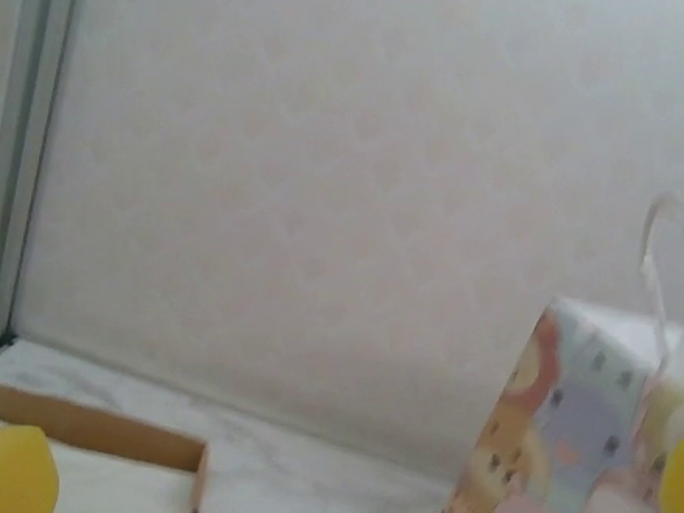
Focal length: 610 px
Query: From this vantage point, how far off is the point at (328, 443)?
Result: 59.8 centimetres, roughly.
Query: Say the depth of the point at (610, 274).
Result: Roughly 55.0 centimetres.
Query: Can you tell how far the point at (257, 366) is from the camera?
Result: It's roughly 61.4 centimetres from the lens.
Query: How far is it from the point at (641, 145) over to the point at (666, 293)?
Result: Straight line: 14.0 centimetres.
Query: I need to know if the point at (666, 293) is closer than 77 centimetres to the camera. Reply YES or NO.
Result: YES
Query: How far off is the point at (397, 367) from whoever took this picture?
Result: 59.9 centimetres.
